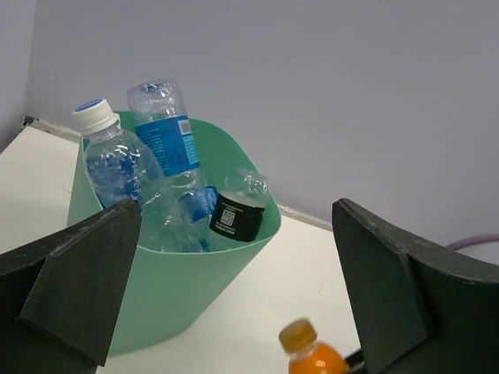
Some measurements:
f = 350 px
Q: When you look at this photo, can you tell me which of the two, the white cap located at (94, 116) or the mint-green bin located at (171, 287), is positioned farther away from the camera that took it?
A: the mint-green bin
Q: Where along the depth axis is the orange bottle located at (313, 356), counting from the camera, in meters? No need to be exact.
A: ~0.37 m
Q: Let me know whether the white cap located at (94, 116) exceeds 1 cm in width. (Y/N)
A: Y
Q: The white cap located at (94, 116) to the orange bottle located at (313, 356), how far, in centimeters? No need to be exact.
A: ~32 cm
